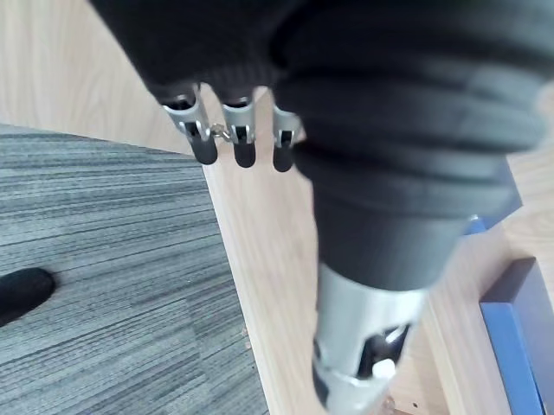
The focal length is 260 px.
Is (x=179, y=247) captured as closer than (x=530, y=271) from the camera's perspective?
No

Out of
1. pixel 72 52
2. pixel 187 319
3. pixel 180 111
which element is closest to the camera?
pixel 180 111

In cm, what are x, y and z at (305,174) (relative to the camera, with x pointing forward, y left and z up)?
(6.3, -0.6, 1.0)

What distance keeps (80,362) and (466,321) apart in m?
0.564

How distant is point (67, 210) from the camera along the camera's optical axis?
459 mm

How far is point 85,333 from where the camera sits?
0.432 metres

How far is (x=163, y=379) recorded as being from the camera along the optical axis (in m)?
0.475

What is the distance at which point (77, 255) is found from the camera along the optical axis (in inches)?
17.75

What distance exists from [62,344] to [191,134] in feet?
1.589

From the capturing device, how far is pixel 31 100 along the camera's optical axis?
33.4cm

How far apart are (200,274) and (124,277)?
0.141 meters

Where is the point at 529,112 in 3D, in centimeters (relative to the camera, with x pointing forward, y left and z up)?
(4.4, -4.3, 1.8)

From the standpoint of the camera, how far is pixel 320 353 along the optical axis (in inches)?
2.96

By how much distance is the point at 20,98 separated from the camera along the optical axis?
0.326 meters

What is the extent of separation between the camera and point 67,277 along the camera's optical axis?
0.437 metres

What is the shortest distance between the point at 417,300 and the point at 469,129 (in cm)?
4.1

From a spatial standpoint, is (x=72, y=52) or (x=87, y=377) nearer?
(x=72, y=52)

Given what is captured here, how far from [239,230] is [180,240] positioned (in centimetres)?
12.6

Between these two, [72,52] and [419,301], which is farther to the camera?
[72,52]

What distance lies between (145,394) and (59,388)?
0.130 metres

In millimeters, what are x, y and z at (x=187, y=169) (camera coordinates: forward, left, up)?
(601, 220, 106)

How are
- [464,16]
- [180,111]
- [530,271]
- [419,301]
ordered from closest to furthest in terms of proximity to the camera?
[464,16], [419,301], [180,111], [530,271]

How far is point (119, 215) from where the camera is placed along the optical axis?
50.1 cm
